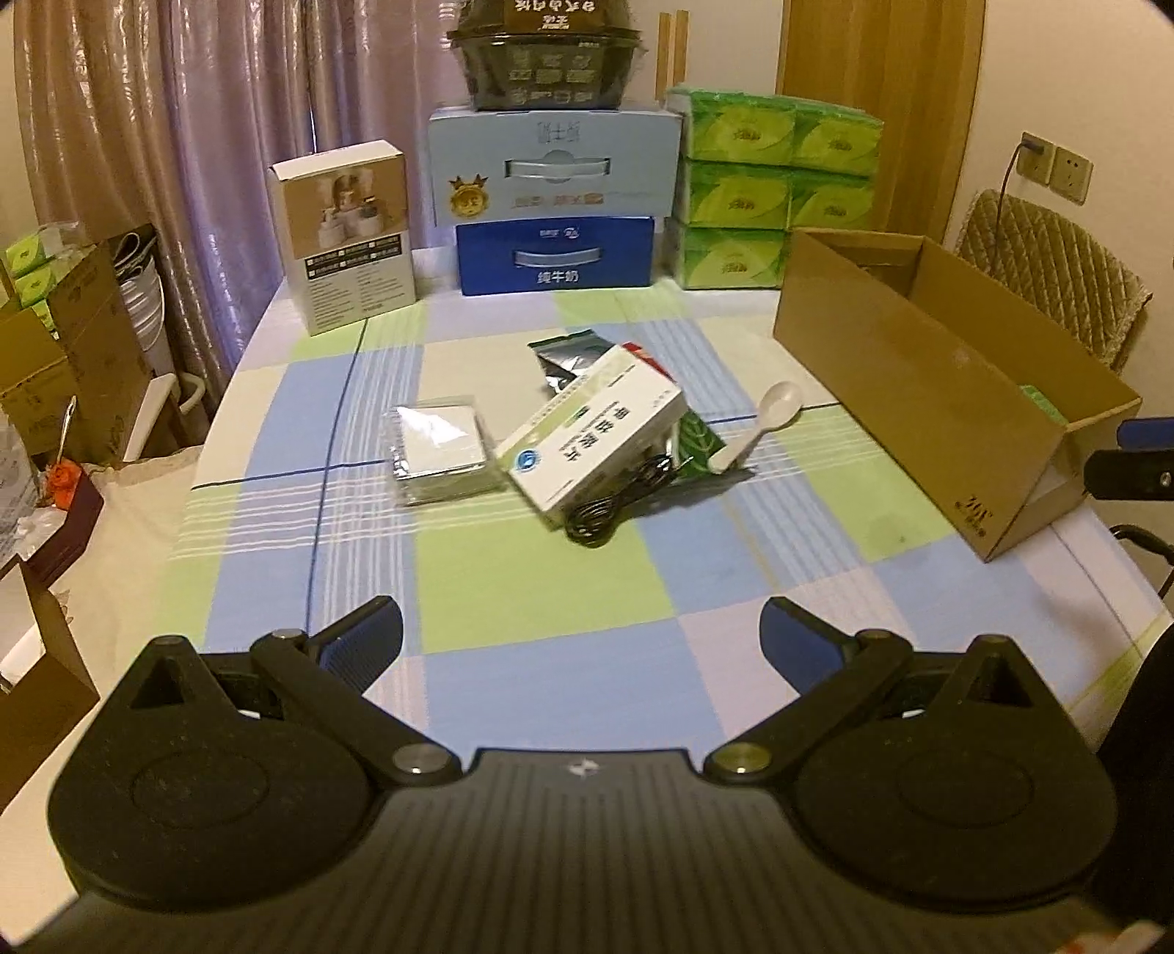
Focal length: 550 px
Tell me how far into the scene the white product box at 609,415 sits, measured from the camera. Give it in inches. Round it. About 14 in
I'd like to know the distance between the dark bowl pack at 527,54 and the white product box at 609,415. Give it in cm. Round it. About 40 cm
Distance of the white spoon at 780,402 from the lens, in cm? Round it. About 46 cm
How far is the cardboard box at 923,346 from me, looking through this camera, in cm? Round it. About 36 cm
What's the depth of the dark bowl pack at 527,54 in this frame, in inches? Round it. About 17 in
